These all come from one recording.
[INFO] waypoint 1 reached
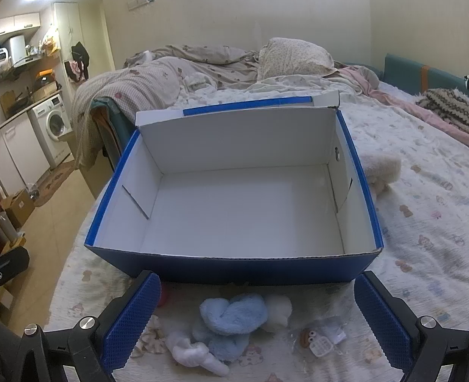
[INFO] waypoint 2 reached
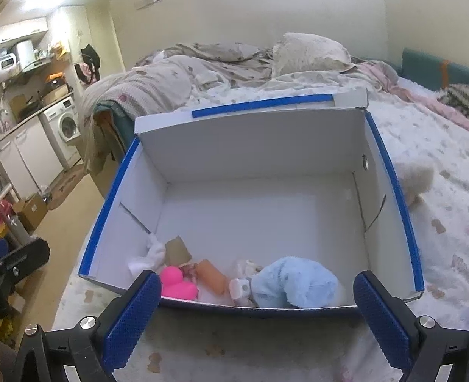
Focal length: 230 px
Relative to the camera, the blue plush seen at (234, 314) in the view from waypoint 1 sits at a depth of 20.4 cm.
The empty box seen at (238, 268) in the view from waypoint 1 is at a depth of 22.6 cm.
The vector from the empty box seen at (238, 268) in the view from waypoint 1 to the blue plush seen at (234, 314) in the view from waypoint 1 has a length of 4.7 cm.
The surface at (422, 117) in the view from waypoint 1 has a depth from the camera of 67.3 cm.
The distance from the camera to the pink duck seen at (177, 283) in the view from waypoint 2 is 26.0 cm.
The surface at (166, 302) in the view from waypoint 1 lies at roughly 28.5 cm from the camera.
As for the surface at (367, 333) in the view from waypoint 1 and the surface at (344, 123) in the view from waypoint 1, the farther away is the surface at (344, 123) in the view from waypoint 1.
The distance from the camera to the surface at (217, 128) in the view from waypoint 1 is 37.1 cm.
